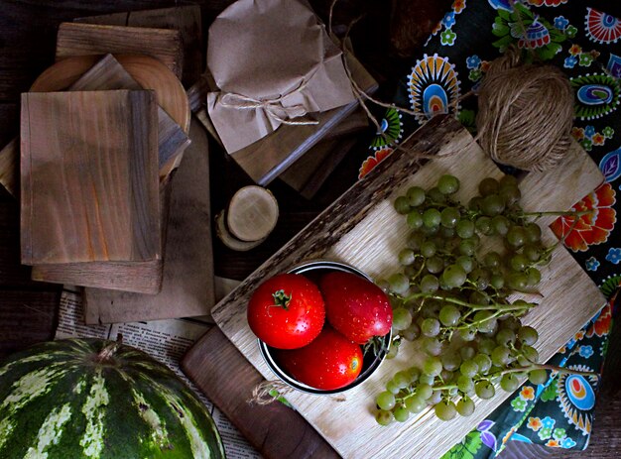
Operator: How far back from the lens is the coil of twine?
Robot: around 34.1 inches
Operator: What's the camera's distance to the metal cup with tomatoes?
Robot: around 32.7 inches
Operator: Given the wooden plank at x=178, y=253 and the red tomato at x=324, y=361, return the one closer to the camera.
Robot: the red tomato
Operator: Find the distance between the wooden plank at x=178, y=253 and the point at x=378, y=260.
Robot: around 8.3 inches
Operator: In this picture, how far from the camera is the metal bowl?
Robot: around 34.7 inches
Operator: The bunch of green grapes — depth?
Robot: around 34.6 inches
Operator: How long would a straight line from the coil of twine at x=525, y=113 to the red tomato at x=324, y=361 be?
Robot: around 10.6 inches
